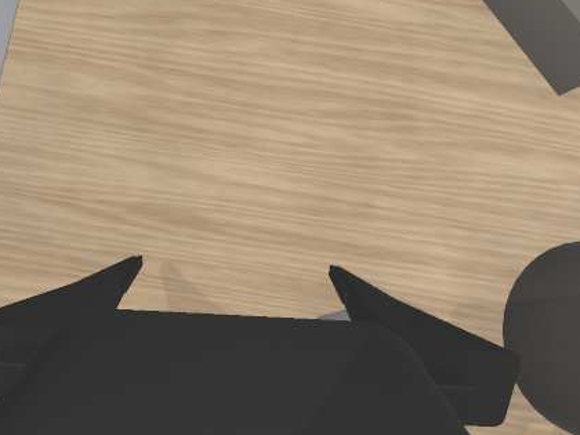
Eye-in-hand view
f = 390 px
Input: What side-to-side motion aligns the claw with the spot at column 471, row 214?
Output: 0.113 meters right
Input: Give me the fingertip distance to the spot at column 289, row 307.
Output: about 0.036 meters
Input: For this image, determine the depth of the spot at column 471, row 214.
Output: about 0.185 meters
